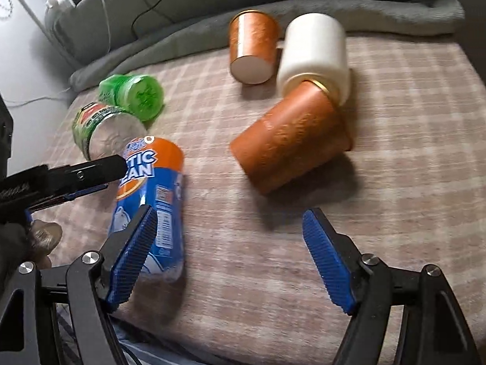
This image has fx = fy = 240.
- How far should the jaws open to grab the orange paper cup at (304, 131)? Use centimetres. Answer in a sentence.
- The orange paper cup at (304, 131) has a width of 5.4 cm.
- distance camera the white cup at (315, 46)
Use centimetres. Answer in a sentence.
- The white cup at (315, 46) has a depth from the camera of 19.7 cm.
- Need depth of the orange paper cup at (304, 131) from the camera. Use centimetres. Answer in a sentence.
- The orange paper cup at (304, 131) sits 16.2 cm from the camera.
